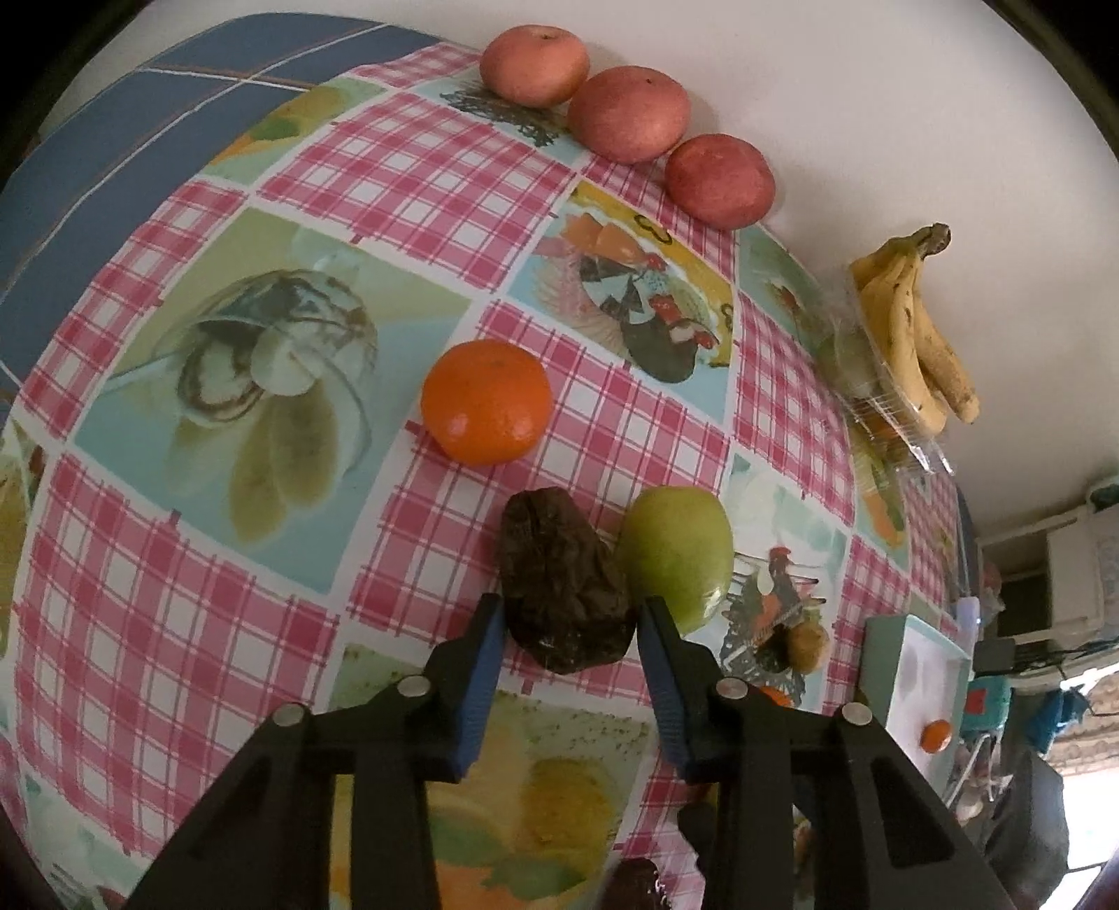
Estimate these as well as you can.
I'm wondering whether the glossy orange at 487,393 is less wide than 5.4 centimeters.
yes
how far apart the green fruit at 673,554 and the glossy orange at 487,393
(Unit: centimetres)
~7.0 centimeters
Could you estimate how far the glossy orange at 487,393 is from the camera? (Unit: centimetres)
Looks like 11.2 centimeters.
Estimate depth: the green fruit at 673,554. (Unit: centimetres)
It's 12.3 centimeters away.
